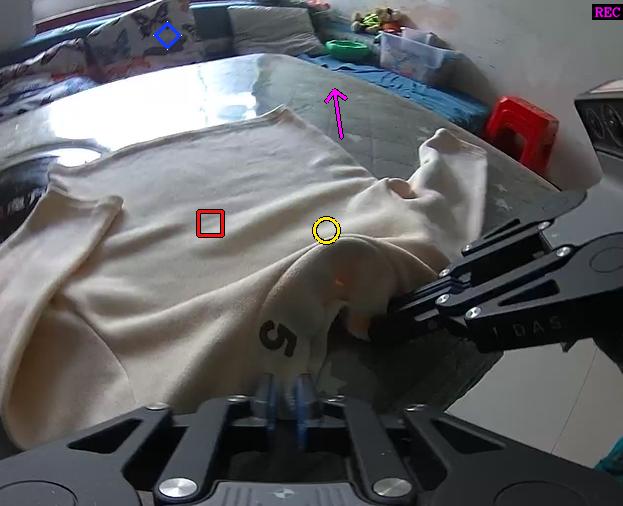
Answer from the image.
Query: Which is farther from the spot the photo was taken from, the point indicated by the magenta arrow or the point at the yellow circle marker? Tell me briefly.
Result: The point indicated by the magenta arrow is farther.
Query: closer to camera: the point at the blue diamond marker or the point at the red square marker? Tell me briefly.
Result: The point at the red square marker is closer.
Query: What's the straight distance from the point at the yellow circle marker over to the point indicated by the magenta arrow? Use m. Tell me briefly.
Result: About 0.39 meters.
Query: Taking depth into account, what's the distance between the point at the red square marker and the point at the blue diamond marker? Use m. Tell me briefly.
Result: roughly 1.98 meters
